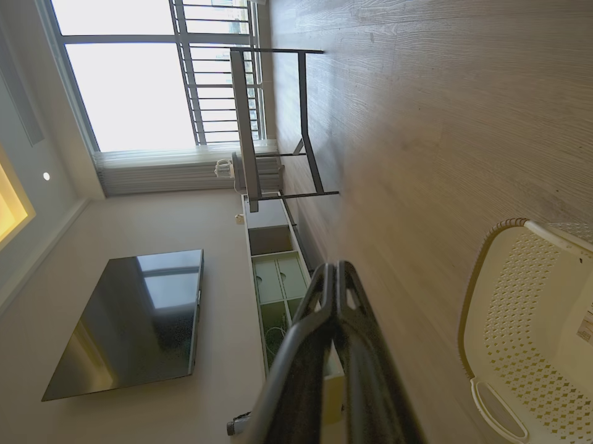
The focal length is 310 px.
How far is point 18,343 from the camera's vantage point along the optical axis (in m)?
1.945

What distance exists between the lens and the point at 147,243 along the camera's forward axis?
9.225ft

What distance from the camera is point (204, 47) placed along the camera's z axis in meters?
3.213

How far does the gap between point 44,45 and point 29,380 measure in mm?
2691

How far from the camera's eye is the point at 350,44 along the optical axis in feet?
4.052

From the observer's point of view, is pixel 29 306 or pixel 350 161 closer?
pixel 350 161

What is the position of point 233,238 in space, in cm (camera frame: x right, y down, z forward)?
(-55.6, 15.6, 286.8)

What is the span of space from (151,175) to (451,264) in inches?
137.83

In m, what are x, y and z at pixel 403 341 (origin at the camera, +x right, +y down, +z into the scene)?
(0.373, 0.419, 1.033)

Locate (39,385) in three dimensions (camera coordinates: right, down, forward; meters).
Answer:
(-1.351, 0.865, 1.716)

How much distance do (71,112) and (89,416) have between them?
106.95 inches

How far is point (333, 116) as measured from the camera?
153.8cm

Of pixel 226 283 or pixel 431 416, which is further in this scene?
pixel 226 283

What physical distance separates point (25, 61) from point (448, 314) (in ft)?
12.407

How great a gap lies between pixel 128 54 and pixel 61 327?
2541mm

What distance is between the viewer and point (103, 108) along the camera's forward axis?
333.0 centimetres

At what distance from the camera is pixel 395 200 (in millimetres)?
982

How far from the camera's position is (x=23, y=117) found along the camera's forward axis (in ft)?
9.097

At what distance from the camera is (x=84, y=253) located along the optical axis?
269.7 centimetres

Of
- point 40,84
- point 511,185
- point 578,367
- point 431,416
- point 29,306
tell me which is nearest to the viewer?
point 578,367

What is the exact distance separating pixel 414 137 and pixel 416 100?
99mm

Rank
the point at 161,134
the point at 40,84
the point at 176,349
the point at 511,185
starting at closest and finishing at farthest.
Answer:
the point at 511,185 < the point at 176,349 < the point at 40,84 < the point at 161,134

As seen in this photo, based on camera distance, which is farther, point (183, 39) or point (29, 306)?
point (183, 39)
